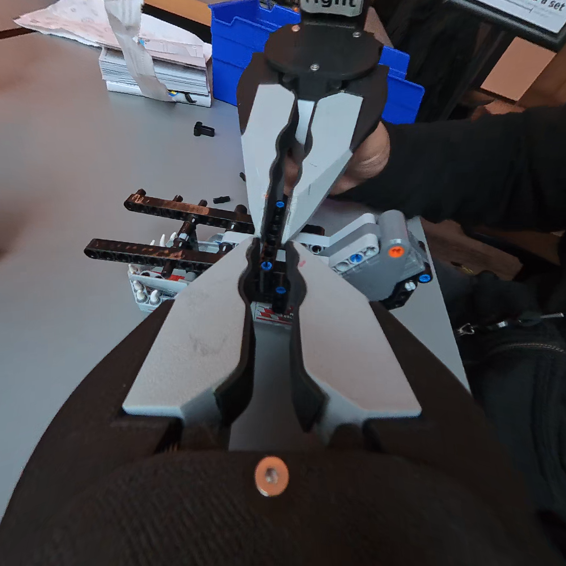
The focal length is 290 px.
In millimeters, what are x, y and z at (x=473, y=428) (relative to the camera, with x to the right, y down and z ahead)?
(39, 30, 63)

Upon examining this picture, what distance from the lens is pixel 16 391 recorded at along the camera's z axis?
0.14m

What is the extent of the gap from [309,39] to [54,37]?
18.57 inches

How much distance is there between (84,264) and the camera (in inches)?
7.67

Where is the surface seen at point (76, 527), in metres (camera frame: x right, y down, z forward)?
(-0.031, 0.037, 0.045)

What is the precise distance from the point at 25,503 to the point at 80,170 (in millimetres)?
278

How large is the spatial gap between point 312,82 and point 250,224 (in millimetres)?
103

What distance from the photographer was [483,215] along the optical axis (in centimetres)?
35.2

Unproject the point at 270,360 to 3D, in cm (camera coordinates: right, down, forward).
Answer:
(-0.9, 4.9, 18.9)

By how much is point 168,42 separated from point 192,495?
0.58 meters

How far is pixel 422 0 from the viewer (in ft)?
3.06

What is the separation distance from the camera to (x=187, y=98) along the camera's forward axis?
377 mm

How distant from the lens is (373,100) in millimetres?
170

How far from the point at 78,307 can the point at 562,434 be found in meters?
0.34

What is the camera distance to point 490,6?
570 mm

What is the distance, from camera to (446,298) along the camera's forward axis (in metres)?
0.43

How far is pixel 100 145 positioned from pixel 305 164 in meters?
0.24

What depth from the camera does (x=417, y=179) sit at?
0.997 ft
